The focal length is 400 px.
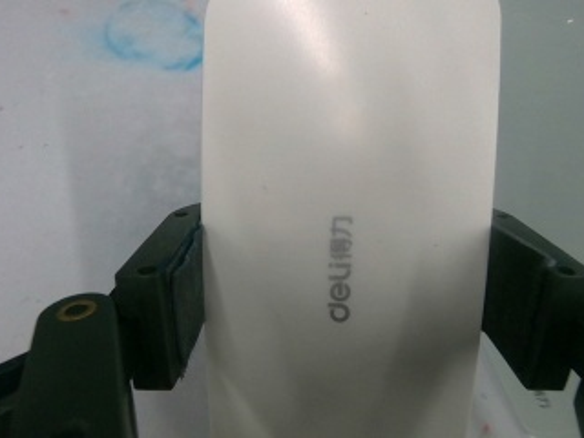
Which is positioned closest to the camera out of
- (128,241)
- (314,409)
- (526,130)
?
(314,409)

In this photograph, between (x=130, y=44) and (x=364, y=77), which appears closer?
(x=364, y=77)

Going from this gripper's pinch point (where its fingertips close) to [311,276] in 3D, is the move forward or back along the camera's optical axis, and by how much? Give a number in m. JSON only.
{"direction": "back", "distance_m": 0.025}

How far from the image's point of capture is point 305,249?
87 mm

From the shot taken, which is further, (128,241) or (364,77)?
(128,241)

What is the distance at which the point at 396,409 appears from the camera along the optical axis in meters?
0.09

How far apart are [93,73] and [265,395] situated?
15.8 centimetres

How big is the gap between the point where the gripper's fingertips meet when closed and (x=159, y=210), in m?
0.08

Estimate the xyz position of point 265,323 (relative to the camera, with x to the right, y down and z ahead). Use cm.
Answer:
(-0.6, 2.4, 9.0)

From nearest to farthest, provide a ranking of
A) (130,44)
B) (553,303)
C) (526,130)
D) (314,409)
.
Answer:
(553,303), (314,409), (130,44), (526,130)

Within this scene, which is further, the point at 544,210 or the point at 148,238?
the point at 544,210

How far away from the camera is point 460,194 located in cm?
8.5

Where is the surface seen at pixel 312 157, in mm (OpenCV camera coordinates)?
(5, -13, 86)

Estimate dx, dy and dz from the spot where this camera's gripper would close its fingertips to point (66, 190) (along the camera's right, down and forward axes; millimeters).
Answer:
(-99, -17, 43)

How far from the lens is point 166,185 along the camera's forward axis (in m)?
0.17

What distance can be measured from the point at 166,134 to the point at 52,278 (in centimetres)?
7.3

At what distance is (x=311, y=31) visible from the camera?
3.34 inches

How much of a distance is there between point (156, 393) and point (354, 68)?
0.12 meters

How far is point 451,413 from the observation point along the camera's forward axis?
3.58 inches

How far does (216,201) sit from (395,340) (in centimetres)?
5.1

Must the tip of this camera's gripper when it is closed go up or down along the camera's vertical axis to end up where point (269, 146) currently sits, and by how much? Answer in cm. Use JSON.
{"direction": "up", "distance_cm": 2.2}

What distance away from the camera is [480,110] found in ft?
0.28

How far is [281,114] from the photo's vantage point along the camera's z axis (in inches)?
3.37

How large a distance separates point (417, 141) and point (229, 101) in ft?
0.14

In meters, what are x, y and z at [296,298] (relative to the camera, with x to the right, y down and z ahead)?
(0.001, 0.018, 0.088)

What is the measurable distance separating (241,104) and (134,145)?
0.10 metres

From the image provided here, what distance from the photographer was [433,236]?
86mm
